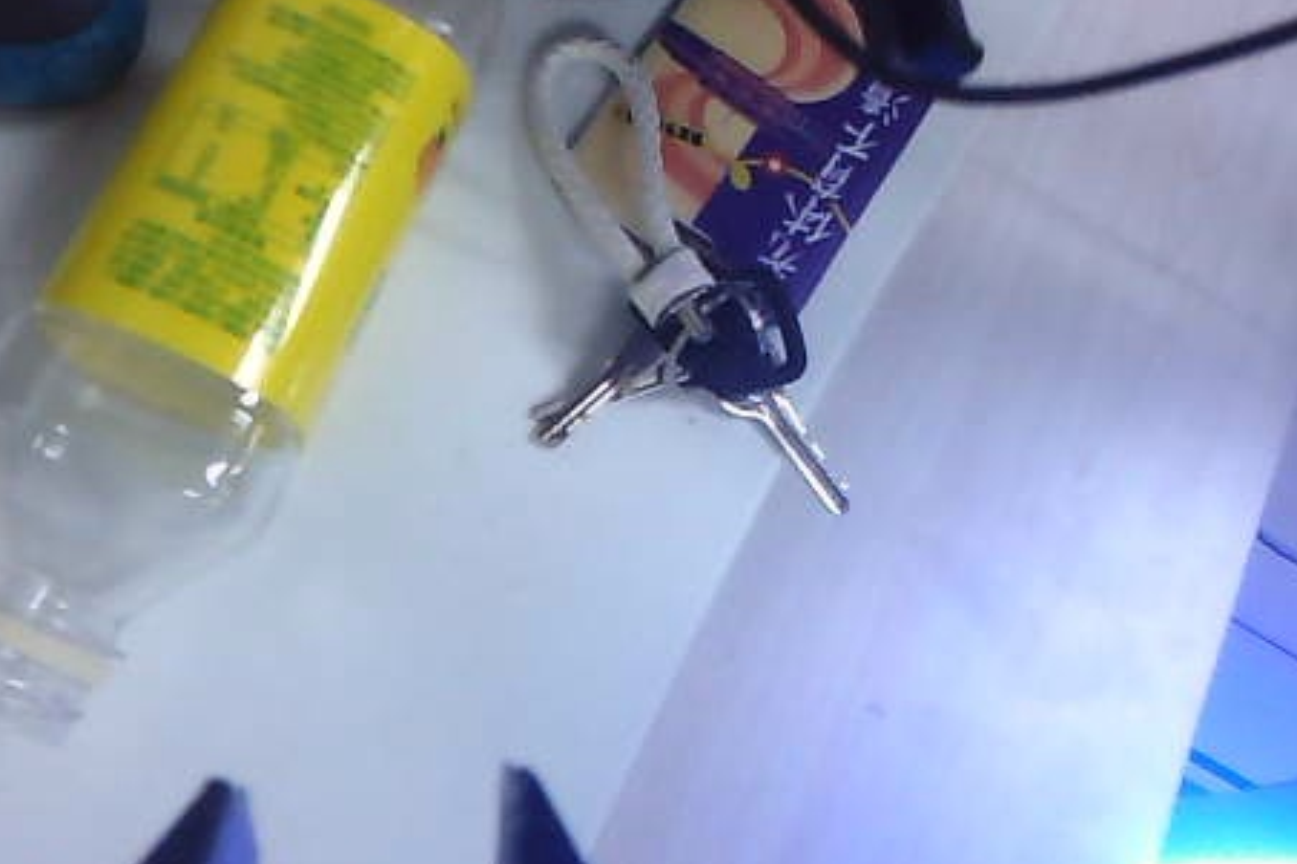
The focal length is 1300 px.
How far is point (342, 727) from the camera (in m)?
0.273
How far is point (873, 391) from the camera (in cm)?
38.3
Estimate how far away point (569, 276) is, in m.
0.313
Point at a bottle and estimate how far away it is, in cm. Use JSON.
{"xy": [153, 394], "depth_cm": 23.3}
